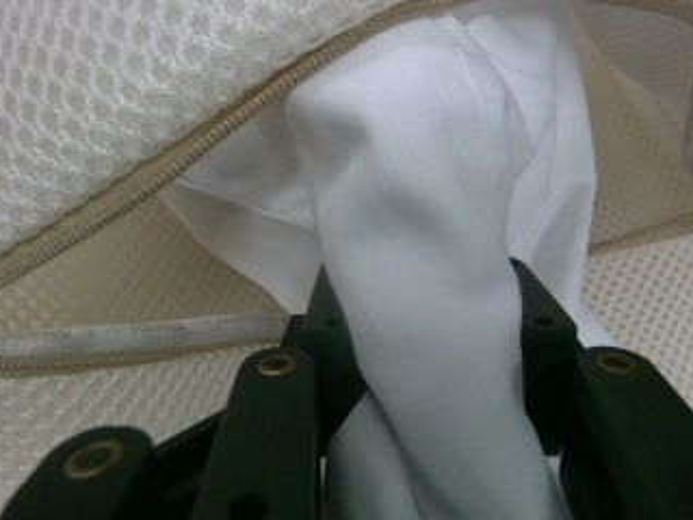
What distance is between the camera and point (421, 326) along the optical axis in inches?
2.65

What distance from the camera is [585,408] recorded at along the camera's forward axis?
62 mm

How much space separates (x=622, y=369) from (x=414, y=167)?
43 millimetres

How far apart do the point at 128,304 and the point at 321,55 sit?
0.120 meters

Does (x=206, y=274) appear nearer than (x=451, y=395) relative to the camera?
No

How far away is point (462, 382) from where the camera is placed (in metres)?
0.066

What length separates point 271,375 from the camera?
7.0 cm

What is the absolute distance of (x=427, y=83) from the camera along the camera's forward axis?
72 mm

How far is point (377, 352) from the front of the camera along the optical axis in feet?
0.229

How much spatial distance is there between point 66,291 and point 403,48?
0.140 metres

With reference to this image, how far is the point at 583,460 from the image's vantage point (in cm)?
6.3

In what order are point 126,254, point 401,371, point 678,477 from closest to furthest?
1. point 678,477
2. point 401,371
3. point 126,254

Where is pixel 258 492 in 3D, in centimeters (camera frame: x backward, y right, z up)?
(-5.1, -0.9, -2.5)

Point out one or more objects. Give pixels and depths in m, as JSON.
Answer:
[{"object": "white garment", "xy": [425, 269], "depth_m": 0.069}]

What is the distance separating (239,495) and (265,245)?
0.258 ft

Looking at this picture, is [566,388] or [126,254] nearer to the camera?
[566,388]

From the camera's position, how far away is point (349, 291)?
73mm

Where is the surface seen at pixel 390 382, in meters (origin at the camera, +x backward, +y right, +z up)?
(-0.069, 0.007, -0.018)
